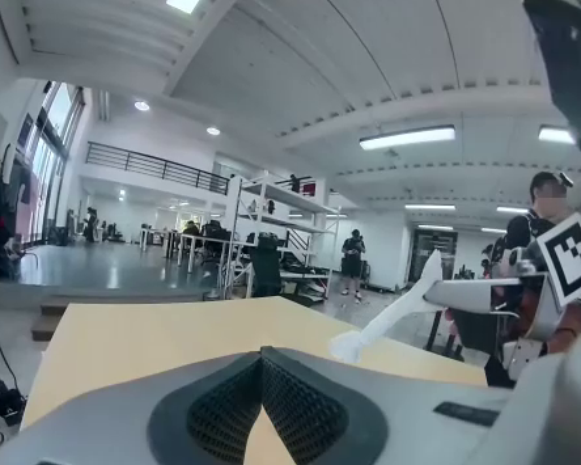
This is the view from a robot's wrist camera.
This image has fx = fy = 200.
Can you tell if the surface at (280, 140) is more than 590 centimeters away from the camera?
no
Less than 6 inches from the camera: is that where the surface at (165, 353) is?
no
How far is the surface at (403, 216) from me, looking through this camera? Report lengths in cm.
523.0 centimeters
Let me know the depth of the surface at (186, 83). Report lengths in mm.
1873 millimeters
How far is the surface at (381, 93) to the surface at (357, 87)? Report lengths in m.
0.274 meters
